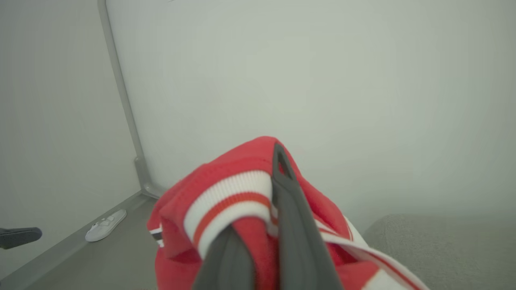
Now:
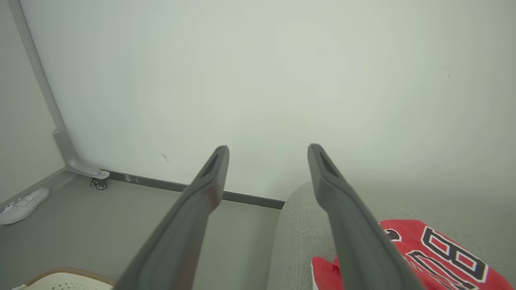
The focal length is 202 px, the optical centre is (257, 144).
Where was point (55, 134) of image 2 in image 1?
[135, 161]
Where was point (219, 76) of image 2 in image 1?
[284, 106]
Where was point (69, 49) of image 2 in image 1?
[152, 90]
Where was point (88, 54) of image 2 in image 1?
[168, 93]
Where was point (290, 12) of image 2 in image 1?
[358, 41]
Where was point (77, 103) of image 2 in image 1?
[155, 134]
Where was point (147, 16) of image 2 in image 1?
[220, 58]
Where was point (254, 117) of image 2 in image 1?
[318, 145]
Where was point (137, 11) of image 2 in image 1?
[211, 55]
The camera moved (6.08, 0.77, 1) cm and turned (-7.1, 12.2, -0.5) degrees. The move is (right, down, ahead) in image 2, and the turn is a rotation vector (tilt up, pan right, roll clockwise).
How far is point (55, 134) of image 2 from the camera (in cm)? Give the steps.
In image 1: (135, 161)
Lens distortion: too large to triangulate
Estimated depth ~ 76.0 cm
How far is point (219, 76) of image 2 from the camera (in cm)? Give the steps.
In image 1: (284, 106)
Lens distortion: small
With the camera's turn undone = (284, 106) rotated by (7.1, -12.2, 0.5) degrees = (241, 80)
Parallax in x = 241 - 219 = 22 px
Pixels from centre = 241 - 257 = -16 px
Depth = (focal length * move right - pixels from centre * move ahead) / parallax = (202 * 6.08 - (-16) * 1) / 22 = (1228.16 - (-16)) / 22 = 1244.16 / 22 = 56.6 cm
